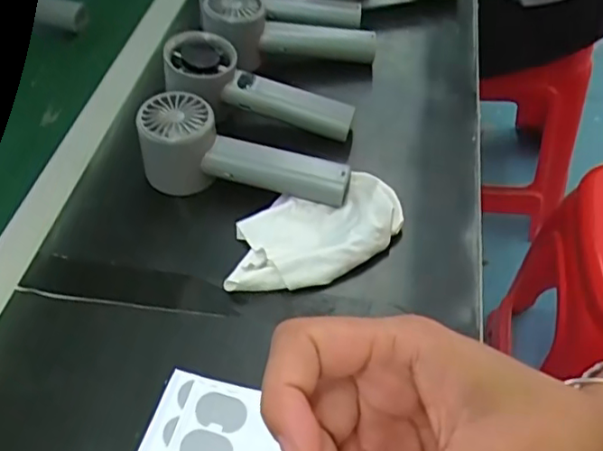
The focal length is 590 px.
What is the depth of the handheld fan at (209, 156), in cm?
43.3
